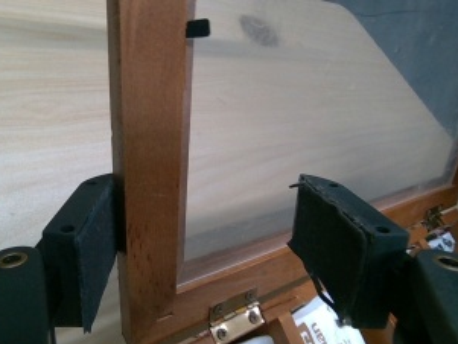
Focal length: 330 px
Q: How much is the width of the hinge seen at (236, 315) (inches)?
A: 0.5
